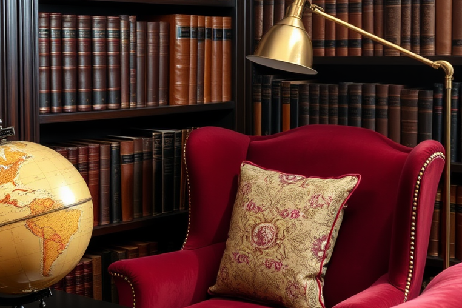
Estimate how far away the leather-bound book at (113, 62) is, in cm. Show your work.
Edges: (113, 16), (113, 109)
Physical size: about 37.0 cm
Size in pixels = 109 - 16 = 93 px
Focal length: about 880 px
Depth = focal length * physical size / size in pixels = 880 * 37.0 / 93 = 350.1 cm
